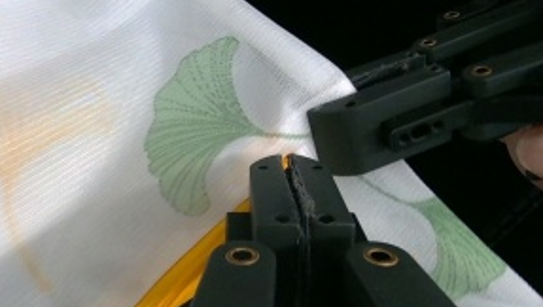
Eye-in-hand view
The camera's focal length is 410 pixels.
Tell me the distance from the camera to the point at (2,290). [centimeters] 9.0 cm
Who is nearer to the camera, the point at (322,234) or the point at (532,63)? The point at (322,234)
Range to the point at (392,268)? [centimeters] 6.8 cm
